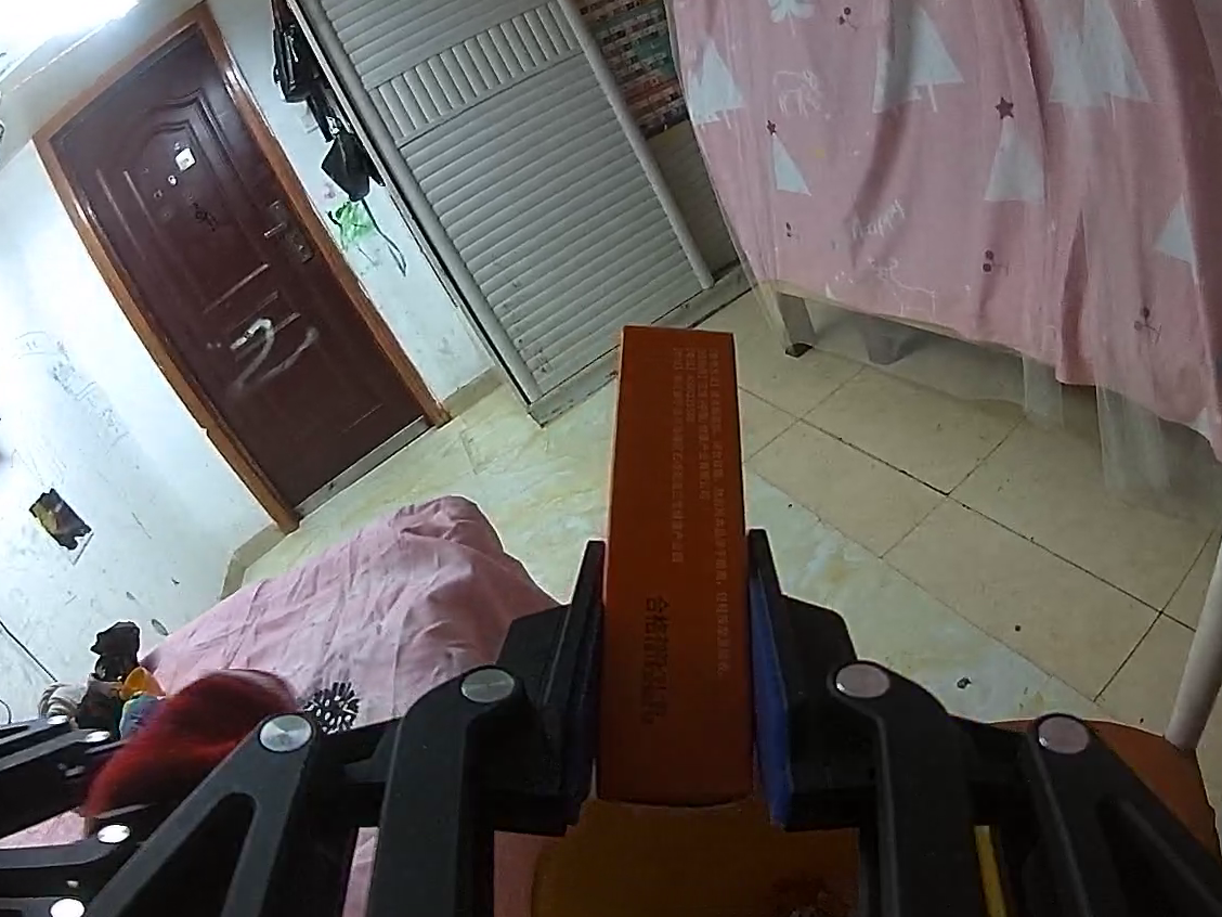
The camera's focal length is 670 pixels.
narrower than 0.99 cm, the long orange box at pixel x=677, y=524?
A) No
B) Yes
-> A
